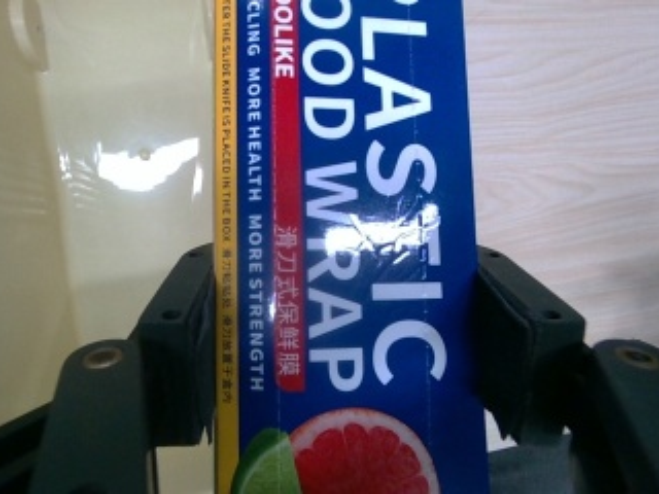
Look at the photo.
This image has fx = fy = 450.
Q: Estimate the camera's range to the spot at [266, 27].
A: 3.5 inches
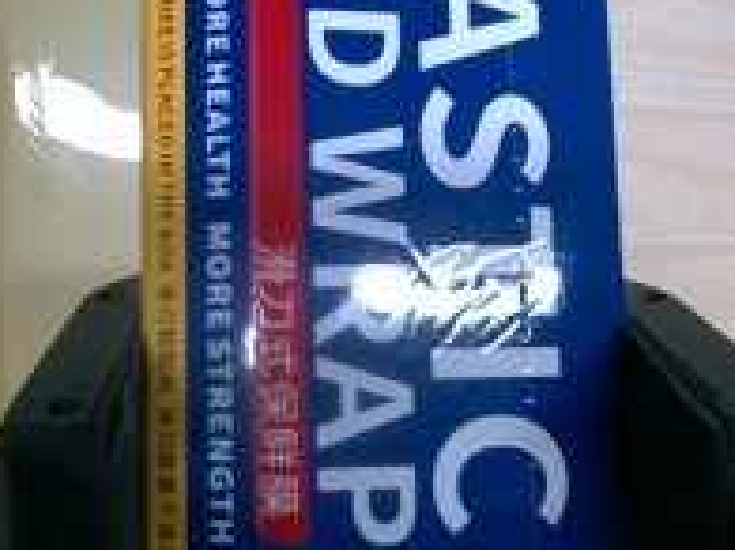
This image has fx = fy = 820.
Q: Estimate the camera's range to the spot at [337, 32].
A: 3.6 inches
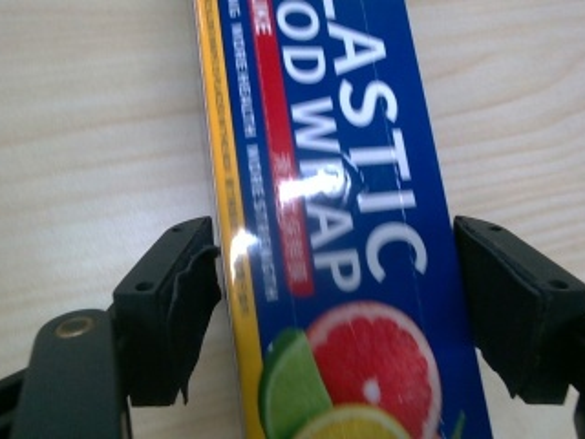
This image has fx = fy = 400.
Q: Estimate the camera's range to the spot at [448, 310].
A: 3.4 inches
